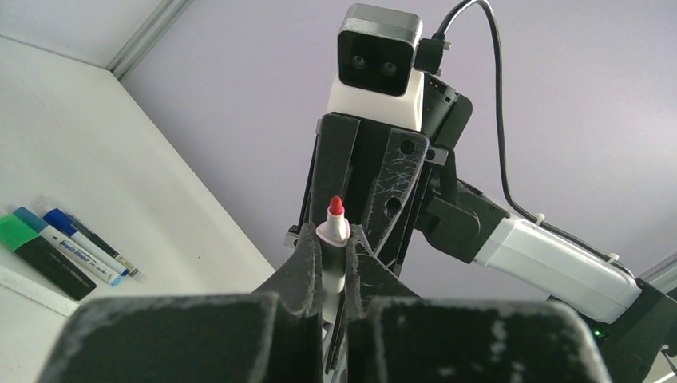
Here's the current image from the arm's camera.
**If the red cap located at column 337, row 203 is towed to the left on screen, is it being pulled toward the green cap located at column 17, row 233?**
Yes

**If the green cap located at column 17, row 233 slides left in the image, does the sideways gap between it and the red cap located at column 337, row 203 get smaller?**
No

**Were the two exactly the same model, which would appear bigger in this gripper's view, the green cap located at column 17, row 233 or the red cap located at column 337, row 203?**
The red cap

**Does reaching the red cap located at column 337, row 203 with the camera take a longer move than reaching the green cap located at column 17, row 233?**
No

